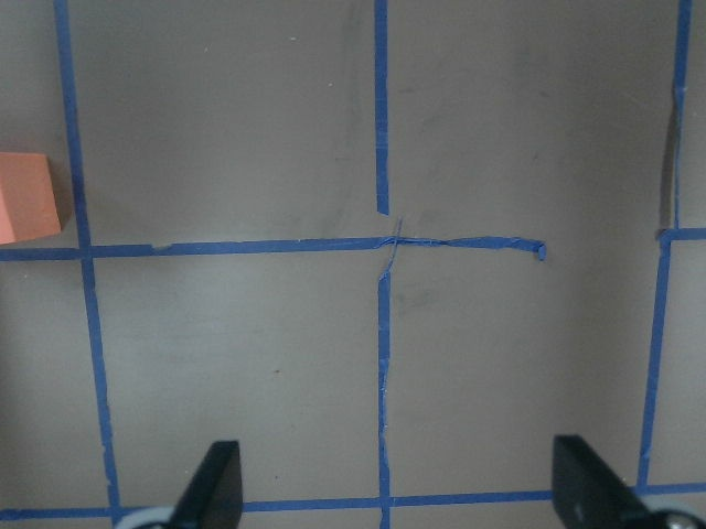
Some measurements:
> How far into the scene is the surface at (651, 482), counting from the camera, in cm? Digits only.
47.1
> Camera distance of the surface at (357, 284), in cm? Digits only.
43.0
> what depth is the surface at (231, 300) at
Report lengths in cm. Digits only.
42.9
> Depth-wise, the surface at (489, 471) or the surface at (121, 84): which comes first?
surface at (121, 84)
